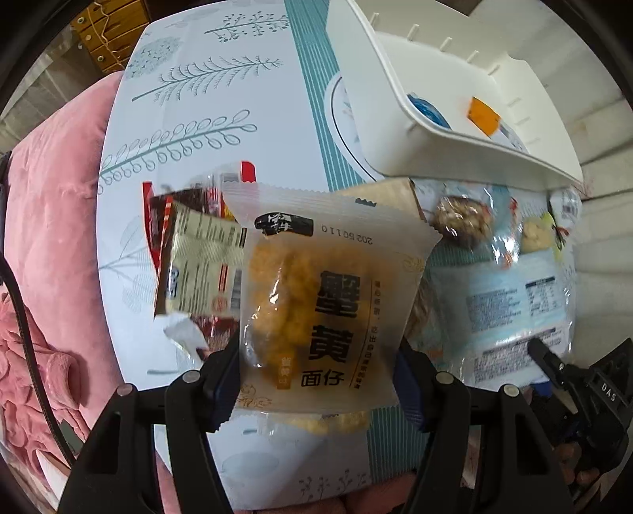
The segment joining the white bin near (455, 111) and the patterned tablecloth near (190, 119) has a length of 28.3 cm.
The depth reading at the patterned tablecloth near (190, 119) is 16.4 cm.
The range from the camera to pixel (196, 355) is 16.0 cm.
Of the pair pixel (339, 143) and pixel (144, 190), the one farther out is pixel (339, 143).
